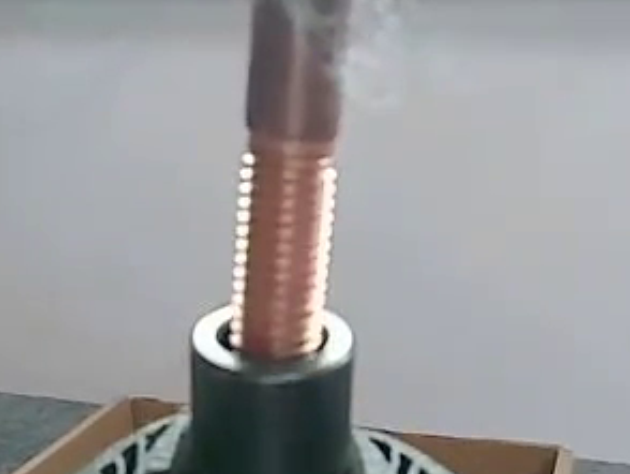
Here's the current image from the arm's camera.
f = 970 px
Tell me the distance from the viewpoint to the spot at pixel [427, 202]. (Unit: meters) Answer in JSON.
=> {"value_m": 0.438}
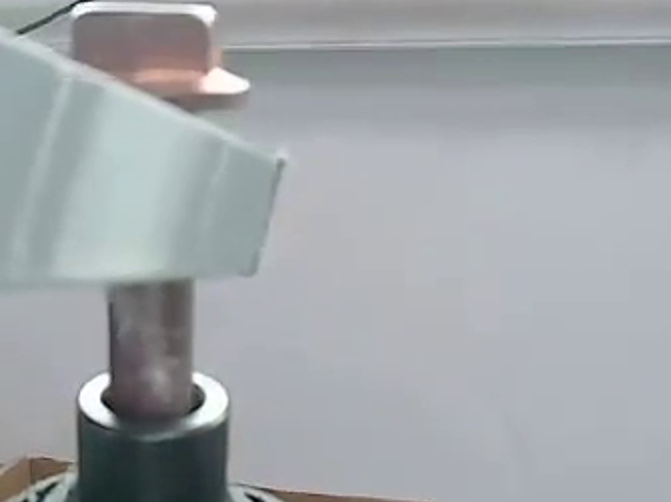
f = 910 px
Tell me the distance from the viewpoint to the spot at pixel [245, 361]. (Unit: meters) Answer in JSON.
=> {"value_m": 0.458}
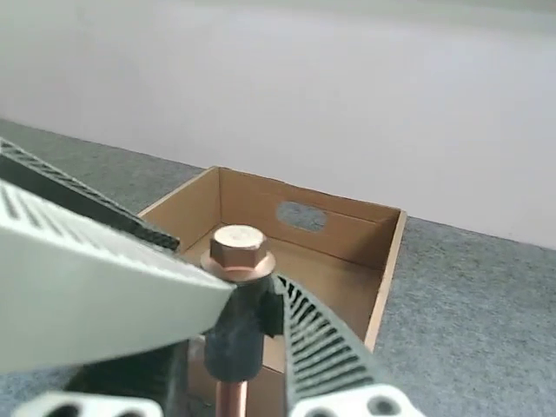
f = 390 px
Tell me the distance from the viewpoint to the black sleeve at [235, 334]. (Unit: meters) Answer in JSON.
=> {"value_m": 0.111}
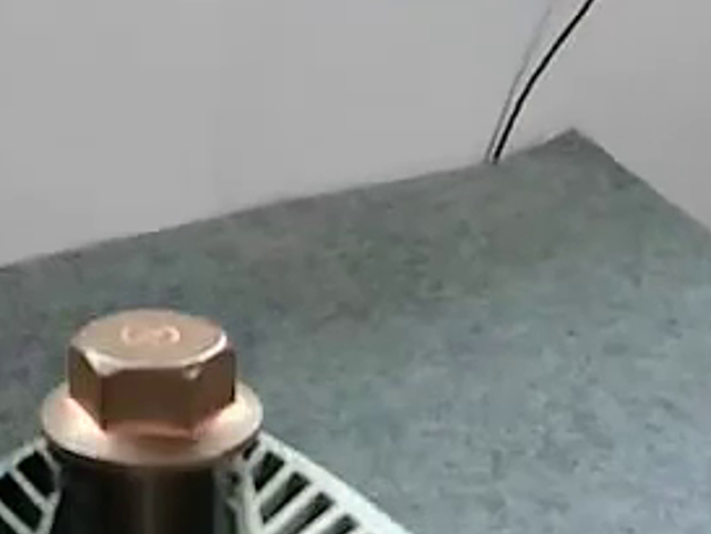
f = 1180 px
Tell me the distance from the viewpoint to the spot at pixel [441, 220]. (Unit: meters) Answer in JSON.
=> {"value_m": 0.678}
